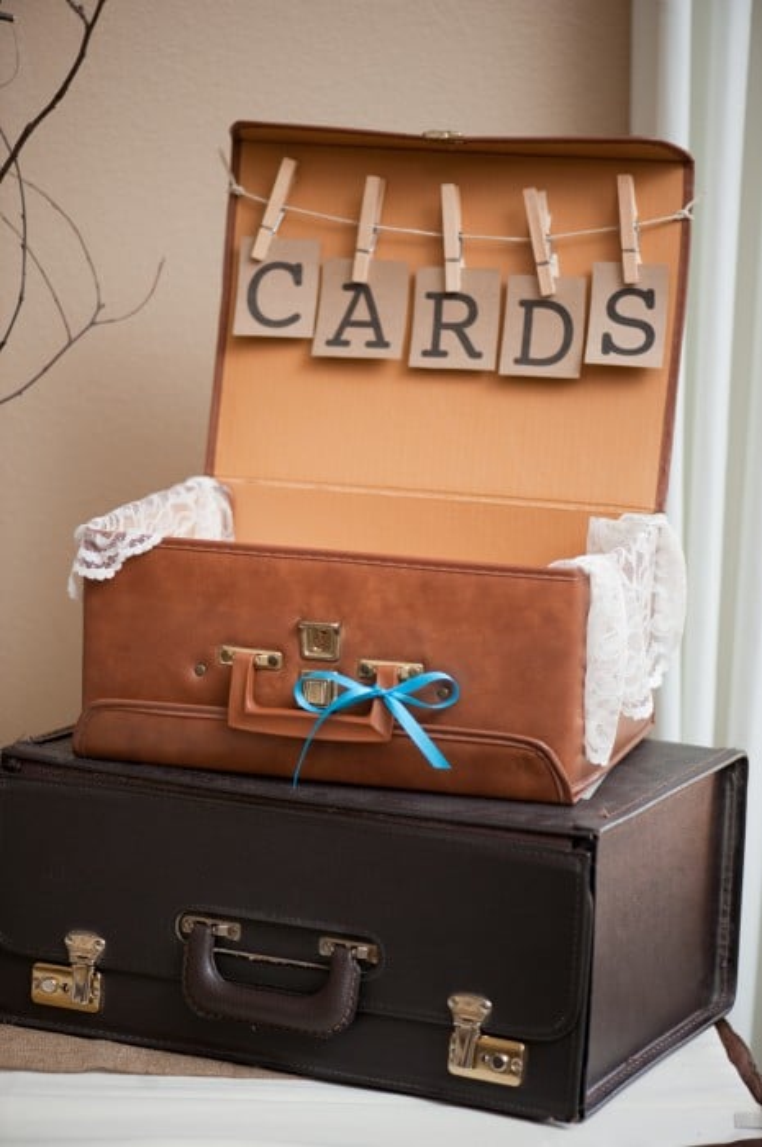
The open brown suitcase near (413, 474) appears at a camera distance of 1.64 m.
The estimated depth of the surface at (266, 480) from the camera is 1.66 m.
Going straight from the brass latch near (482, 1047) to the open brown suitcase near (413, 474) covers 0.46 m.
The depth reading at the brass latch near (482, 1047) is 1.36 m.
